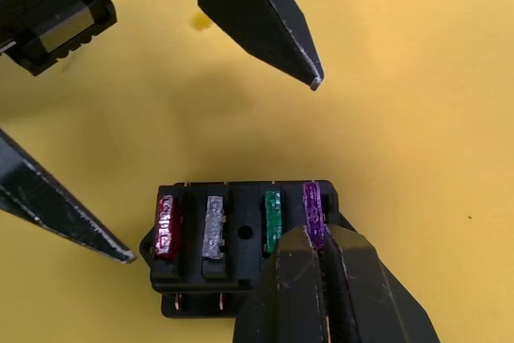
How long is the red fuse near (167,211) in actual size (millimetres)? No need to be exact.
around 22 mm
How far is the green fuse near (271,197) from me, looking through this camera (millimetres)? No need to be exact.
around 134 mm
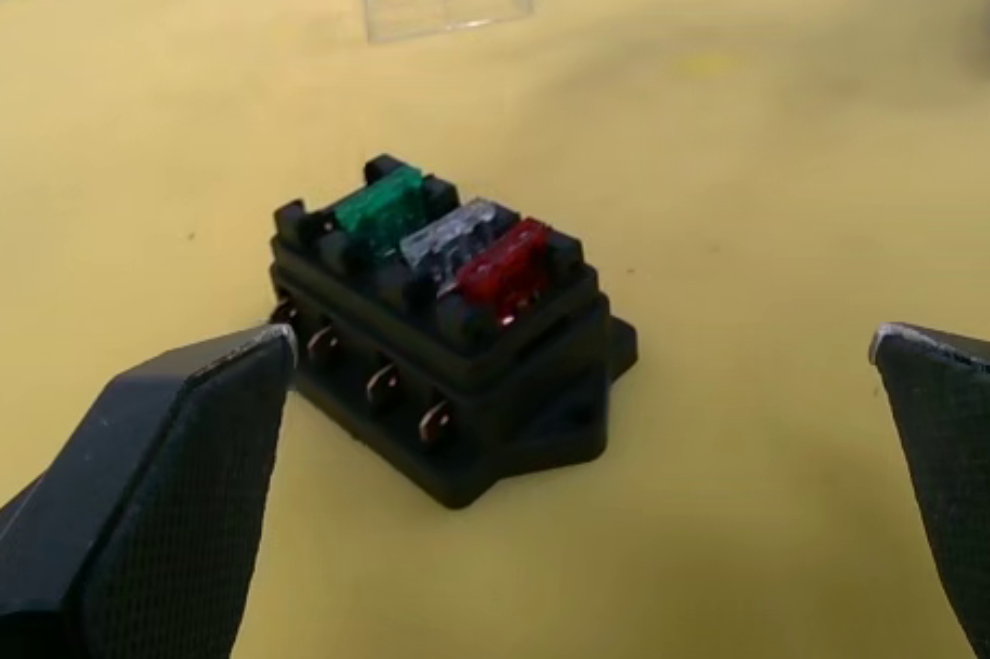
How long is the black fuse box in actual size (millimetres)? No need to be exact.
around 72 mm
How far is the green fuse near (385,210) from me, looking through this camera (millimetres)? No need to be exact.
around 163 mm
